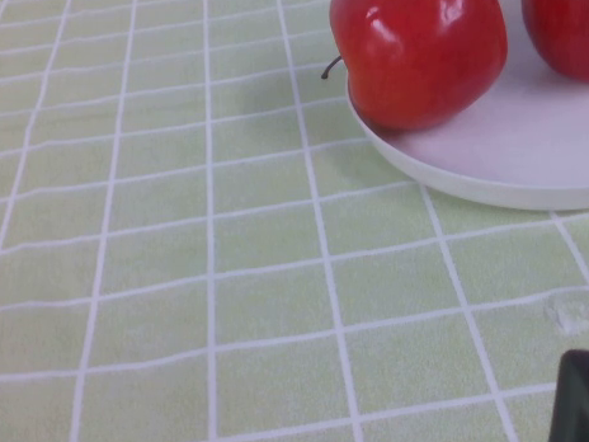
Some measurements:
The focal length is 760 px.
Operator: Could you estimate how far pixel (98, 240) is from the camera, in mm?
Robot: Approx. 346 millimetres
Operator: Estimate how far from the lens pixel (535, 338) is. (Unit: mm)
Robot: Approx. 267 millimetres
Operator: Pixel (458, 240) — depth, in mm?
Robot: Approx. 310 millimetres
